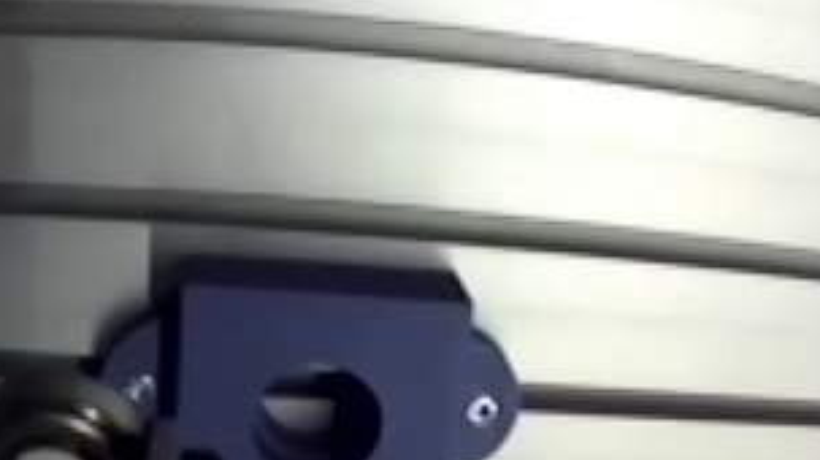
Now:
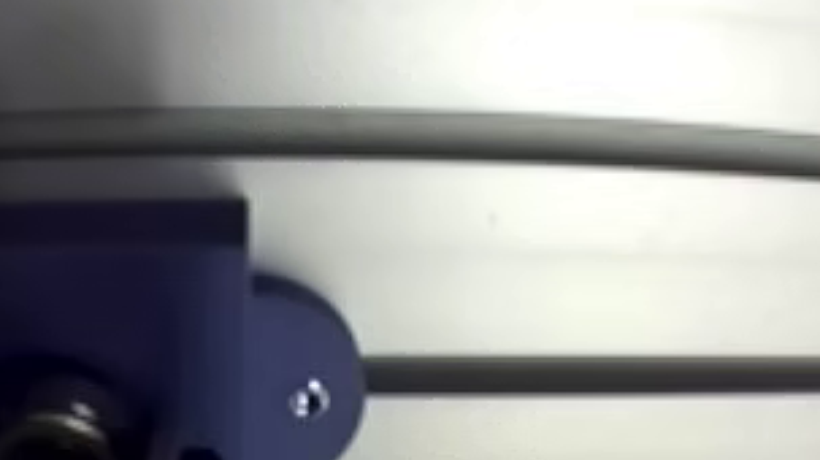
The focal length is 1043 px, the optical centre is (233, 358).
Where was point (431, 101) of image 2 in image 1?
[581, 216]
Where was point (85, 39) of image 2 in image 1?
[365, 154]
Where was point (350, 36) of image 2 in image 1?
[535, 170]
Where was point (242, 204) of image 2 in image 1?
[451, 274]
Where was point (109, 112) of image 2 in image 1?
[370, 204]
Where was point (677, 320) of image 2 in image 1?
[720, 370]
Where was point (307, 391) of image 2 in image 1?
[481, 404]
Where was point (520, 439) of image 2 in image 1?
[610, 447]
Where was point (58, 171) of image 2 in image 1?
[332, 242]
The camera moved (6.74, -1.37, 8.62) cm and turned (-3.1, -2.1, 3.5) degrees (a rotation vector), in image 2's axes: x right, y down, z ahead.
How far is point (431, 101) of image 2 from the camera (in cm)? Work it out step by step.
Same point in image 1: (581, 216)
Lens distortion: too large to triangulate
Depth by eye ~ 18.2 cm
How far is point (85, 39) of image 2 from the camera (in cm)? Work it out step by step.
Same point in image 1: (365, 154)
Lens distortion: too large to triangulate
Depth by eye ~ 17.9 cm
